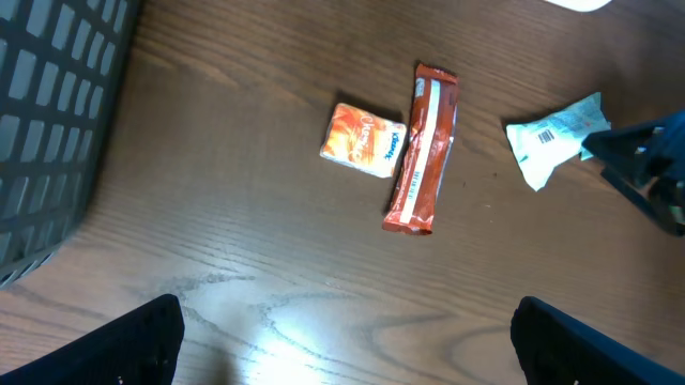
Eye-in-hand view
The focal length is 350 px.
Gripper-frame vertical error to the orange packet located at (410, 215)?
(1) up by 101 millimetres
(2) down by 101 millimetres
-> (2) down by 101 millimetres
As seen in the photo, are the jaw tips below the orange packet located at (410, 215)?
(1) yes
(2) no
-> (1) yes
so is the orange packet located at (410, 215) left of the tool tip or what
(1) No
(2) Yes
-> (1) No
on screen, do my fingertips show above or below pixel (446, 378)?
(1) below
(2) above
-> (2) above
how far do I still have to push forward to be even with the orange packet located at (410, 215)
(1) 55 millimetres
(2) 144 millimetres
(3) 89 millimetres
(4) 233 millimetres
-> (4) 233 millimetres
